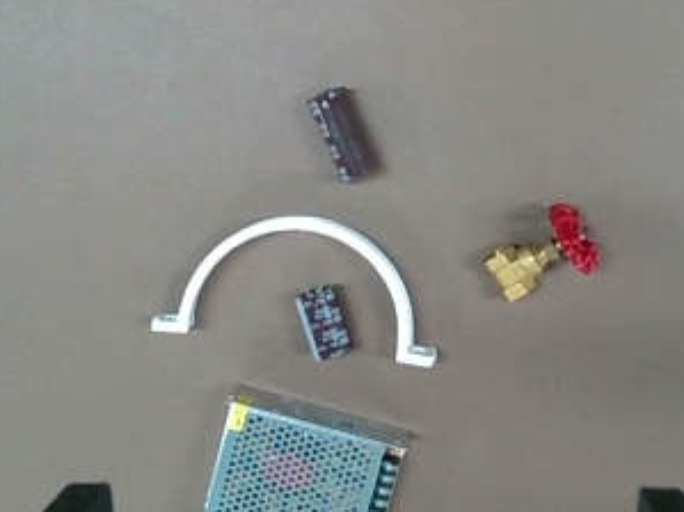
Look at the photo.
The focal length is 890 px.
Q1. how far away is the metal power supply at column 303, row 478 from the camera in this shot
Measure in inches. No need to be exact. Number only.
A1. 25

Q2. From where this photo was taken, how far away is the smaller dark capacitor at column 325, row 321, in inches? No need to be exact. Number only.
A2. 25

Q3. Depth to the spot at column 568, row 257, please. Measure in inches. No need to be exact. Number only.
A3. 23

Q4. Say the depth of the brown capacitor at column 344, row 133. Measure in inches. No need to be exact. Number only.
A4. 24

